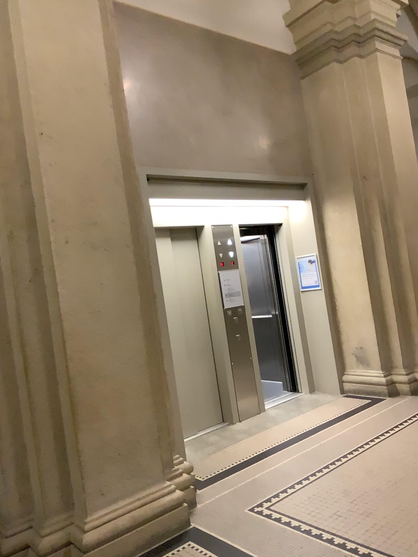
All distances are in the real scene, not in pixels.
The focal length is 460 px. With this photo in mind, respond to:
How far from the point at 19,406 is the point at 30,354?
33cm

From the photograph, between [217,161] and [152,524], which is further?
[217,161]

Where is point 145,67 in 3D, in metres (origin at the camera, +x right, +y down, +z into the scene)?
(-0.59, -1.94, 4.37)

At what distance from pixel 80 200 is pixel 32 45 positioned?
959 mm

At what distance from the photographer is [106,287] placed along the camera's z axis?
2.93 metres

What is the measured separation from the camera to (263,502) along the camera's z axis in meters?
3.12

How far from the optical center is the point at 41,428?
2.76m

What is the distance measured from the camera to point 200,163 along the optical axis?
4691mm

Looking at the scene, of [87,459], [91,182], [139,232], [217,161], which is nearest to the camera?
[87,459]

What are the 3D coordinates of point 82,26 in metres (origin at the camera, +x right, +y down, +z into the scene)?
(-0.83, -1.64, 3.08)

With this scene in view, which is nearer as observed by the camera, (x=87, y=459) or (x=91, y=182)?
(x=87, y=459)

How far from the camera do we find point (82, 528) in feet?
8.71

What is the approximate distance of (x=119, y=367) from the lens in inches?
115

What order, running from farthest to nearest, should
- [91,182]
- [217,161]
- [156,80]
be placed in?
[217,161] > [156,80] > [91,182]

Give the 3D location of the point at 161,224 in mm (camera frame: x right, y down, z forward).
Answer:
(-464, -478, 4574)

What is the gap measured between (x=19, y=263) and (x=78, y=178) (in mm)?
638

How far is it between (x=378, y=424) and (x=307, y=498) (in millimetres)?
1542

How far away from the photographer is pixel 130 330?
3.01m

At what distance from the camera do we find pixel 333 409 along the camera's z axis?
499 cm

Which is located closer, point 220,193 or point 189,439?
point 189,439

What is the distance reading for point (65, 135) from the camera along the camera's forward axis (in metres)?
2.86

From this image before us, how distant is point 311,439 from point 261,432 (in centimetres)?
56

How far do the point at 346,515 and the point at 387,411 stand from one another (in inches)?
81.6
